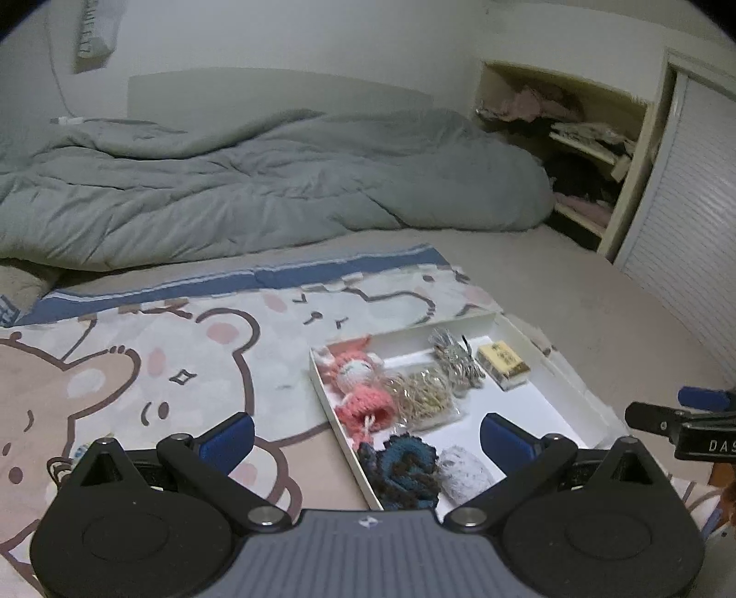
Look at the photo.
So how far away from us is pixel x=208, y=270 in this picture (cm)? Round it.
60 cm
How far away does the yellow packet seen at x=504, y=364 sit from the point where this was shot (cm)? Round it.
47 cm
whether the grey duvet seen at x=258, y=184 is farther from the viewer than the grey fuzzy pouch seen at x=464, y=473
yes
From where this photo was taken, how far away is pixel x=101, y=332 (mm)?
401 mm
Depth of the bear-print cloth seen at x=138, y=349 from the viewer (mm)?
400 mm
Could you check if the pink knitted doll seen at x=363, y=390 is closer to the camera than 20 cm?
no
